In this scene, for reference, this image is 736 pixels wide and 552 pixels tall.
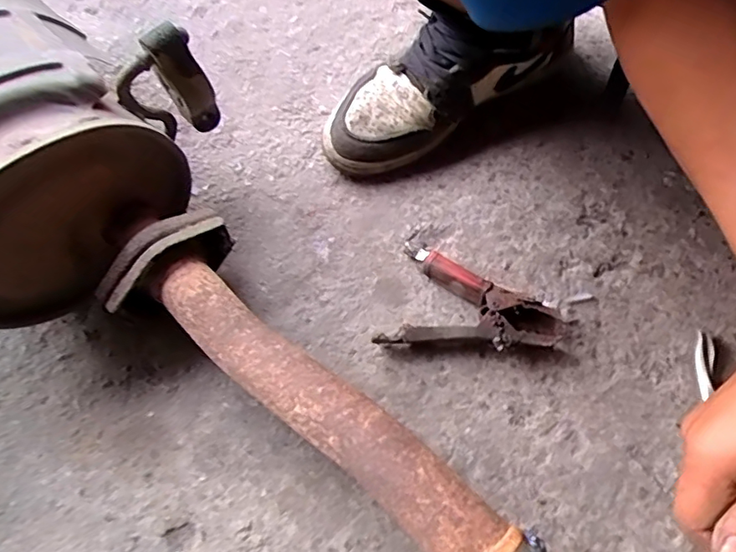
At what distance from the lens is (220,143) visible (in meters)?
0.520

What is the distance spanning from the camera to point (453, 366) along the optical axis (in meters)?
0.413

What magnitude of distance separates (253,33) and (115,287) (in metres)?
0.338

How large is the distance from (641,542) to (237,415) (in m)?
0.290

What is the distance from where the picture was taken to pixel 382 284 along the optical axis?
0.447m

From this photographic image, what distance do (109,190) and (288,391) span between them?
0.199 m

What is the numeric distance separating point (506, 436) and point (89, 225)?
1.114 ft

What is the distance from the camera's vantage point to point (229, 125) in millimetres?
526

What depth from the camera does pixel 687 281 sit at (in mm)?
428

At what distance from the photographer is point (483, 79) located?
458 mm

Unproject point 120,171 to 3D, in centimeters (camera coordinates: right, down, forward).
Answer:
(-17.7, -7.5, 38.5)

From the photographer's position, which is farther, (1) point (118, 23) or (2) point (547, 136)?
(1) point (118, 23)

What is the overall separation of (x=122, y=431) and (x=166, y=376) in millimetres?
50

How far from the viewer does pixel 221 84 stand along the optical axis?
54.6 centimetres

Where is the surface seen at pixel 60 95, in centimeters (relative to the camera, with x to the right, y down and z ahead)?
(-20.0, -11.7, 35.1)

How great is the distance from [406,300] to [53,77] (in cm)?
29.4

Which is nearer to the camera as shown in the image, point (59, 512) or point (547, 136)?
point (59, 512)

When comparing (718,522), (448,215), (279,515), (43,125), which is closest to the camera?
(718,522)

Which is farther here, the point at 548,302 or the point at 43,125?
the point at 548,302

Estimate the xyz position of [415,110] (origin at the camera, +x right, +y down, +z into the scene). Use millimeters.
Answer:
(41, -142, 463)

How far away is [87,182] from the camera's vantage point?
368 millimetres

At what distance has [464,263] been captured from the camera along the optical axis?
1.476ft

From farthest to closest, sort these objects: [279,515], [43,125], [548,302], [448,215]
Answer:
[448,215] > [548,302] > [279,515] > [43,125]
